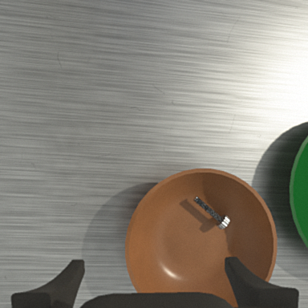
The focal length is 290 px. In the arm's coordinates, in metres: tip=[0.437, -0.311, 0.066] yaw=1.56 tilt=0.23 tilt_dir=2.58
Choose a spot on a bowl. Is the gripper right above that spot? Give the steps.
Bowl: at (192, 237)
Going straight down, the gripper lands at: (142, 232)
Error right in the picture: about 0.043 m
Error up in the picture: about -0.009 m
Picture right, in the arm's axes = (cos(yaw), sin(yaw)) = (cos(1.56), sin(1.56)) = (0.011, 1.000)
Picture up, in the arm's axes = (-sin(yaw), cos(yaw)) = (-1.000, 0.011)
Move = error right * picture right + error up * picture up = 0.043 * (0.011, 1.000) + (-0.009) * (-1.000, 0.011) = (0.009, 0.043) m
Goal = tip + move = (0.437, -0.311) + (0.009, 0.043) = (0.446, -0.268) m
Distance to move = sqrt(0.009^2 + 0.043^2) = 0.044 m
Lined up (within 0.02 m)? 0.044 >= 0.02, so no
